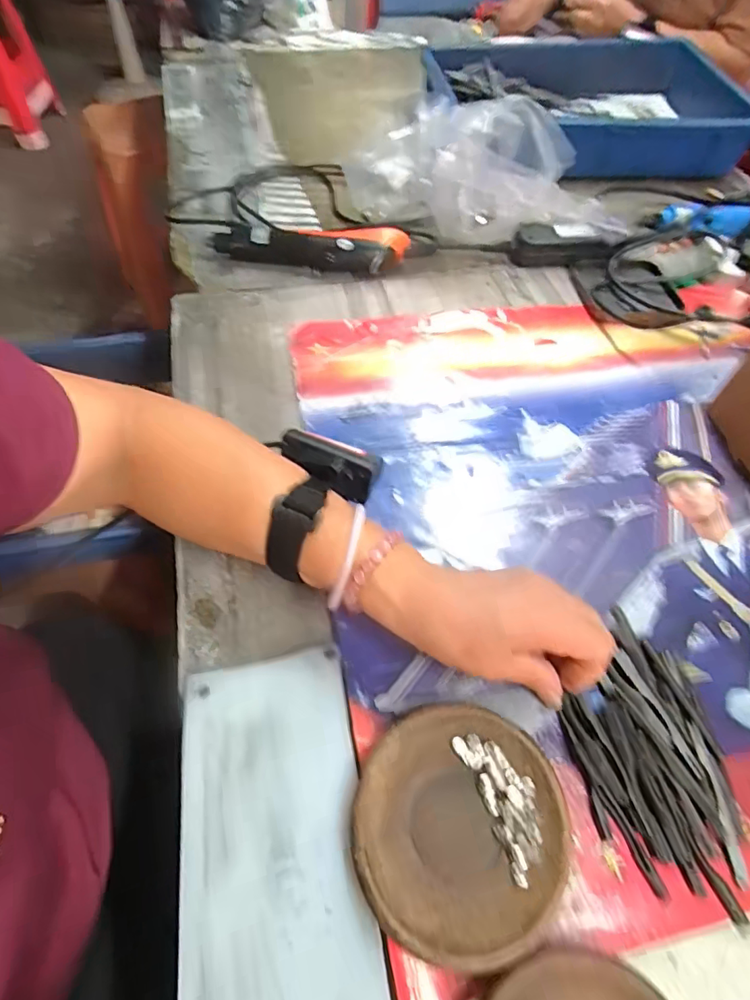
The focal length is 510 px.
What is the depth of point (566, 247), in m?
0.559
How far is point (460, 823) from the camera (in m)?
0.263
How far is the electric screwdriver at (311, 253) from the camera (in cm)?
55.1
